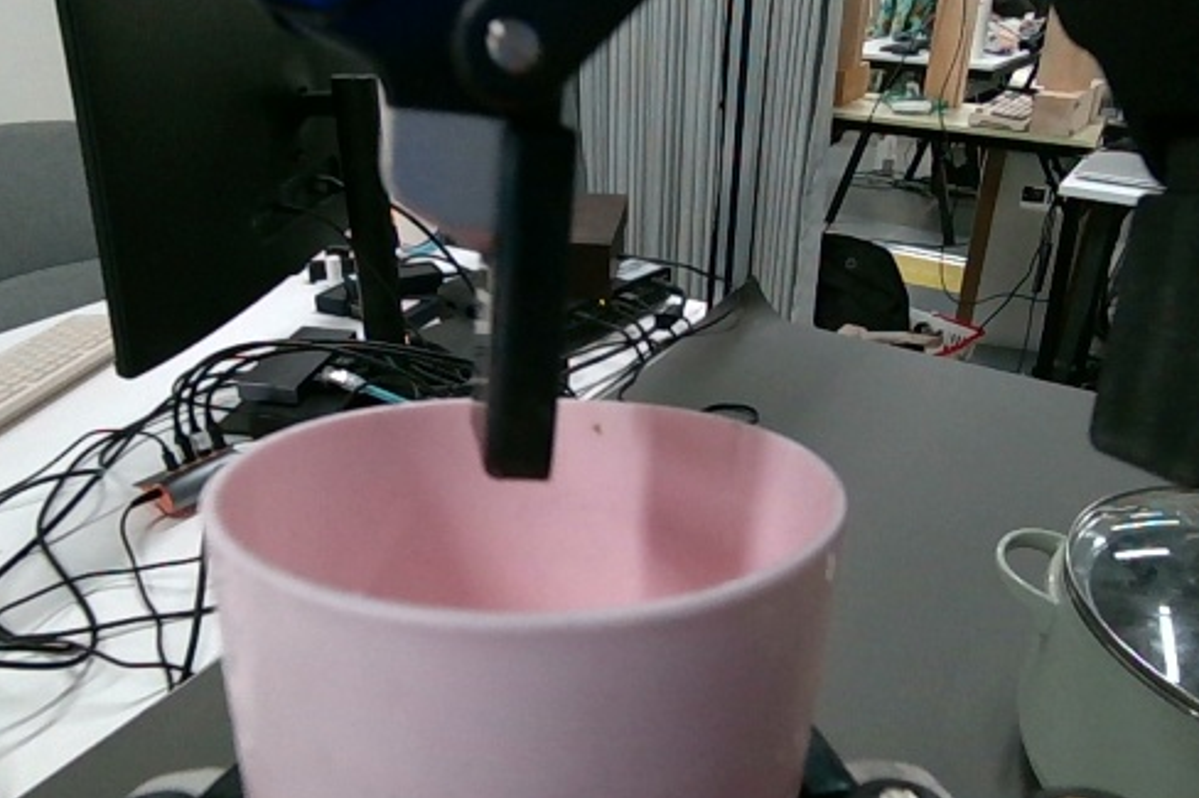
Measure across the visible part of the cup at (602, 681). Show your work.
Actual size ≈ 5.7 cm
Endpoints: (224, 681), (816, 681)
Apparent size = 816 − 224 = 592 px
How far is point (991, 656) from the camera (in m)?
0.653
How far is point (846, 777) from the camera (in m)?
0.117
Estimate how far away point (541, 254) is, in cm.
11.4
